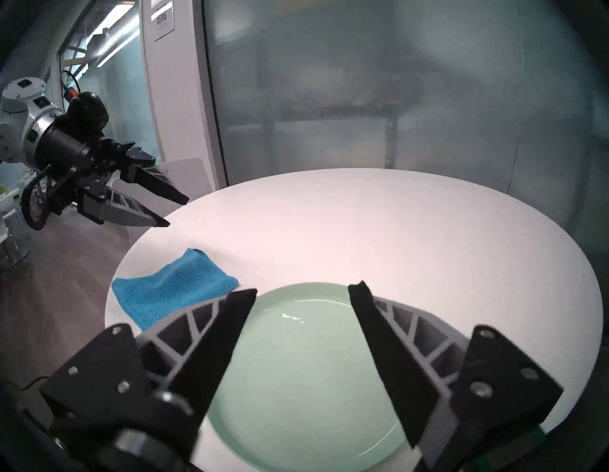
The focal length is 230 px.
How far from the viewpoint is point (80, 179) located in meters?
0.190

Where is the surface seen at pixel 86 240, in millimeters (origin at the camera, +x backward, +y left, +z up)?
(-2100, 2261, -108)

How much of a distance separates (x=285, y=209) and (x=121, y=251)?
2.052 meters

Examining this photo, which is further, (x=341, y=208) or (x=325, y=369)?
(x=341, y=208)

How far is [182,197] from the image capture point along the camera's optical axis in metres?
0.281

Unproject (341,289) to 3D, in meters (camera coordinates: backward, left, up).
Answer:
(-0.259, -0.046, -0.067)

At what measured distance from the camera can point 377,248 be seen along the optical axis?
364 mm

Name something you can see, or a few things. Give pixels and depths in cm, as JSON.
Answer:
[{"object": "napkin", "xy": [174, 289], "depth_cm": 28.4}, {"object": "plate", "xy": [296, 379], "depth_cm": 18.8}]

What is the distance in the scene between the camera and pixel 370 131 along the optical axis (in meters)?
0.896

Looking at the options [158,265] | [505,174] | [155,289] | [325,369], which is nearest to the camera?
[325,369]

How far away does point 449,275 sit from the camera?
11.45 inches

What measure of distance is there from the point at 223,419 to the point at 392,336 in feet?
0.540

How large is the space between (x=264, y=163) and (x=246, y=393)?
115.4 cm

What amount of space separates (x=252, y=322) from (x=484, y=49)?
3.291ft

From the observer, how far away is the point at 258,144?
1176mm

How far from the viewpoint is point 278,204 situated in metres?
0.570

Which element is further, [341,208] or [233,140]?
[233,140]

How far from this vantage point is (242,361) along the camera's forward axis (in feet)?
0.676
